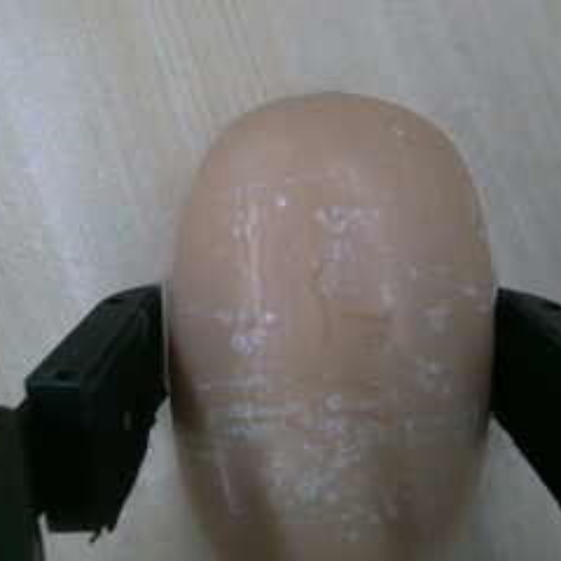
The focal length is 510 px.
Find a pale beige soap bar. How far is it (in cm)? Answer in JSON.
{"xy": [333, 288], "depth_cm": 7.1}
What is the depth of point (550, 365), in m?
0.074
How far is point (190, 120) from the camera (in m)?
0.107
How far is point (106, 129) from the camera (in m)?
0.106
